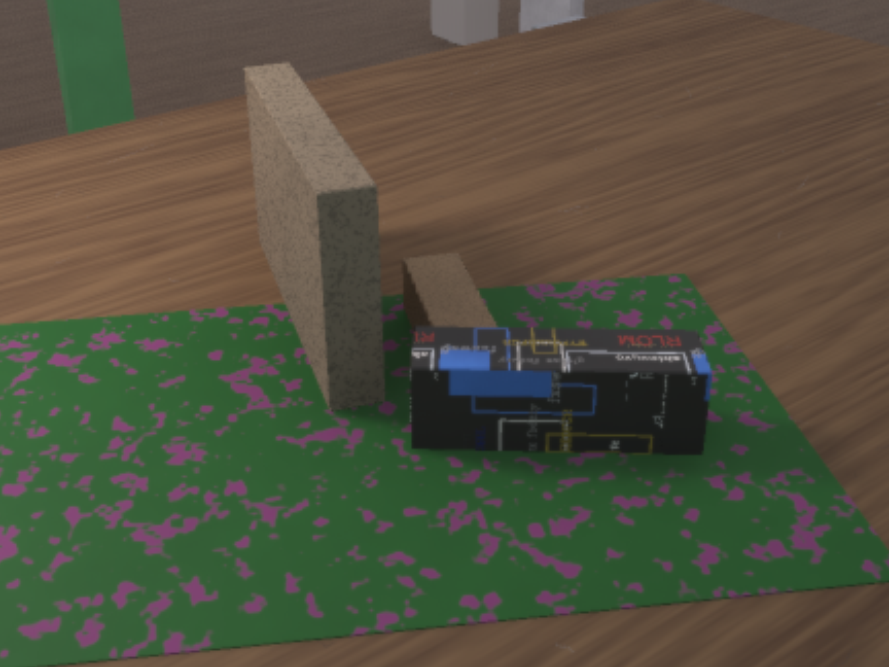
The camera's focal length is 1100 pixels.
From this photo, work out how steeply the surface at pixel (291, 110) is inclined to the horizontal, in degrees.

0

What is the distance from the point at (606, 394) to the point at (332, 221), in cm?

14.1

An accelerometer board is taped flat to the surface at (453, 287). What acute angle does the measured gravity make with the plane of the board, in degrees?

90

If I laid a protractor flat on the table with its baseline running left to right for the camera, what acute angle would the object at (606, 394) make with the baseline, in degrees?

2

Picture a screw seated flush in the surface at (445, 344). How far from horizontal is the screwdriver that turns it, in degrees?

90

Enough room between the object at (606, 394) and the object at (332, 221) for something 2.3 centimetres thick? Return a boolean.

false

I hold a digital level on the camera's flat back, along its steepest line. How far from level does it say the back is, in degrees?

59

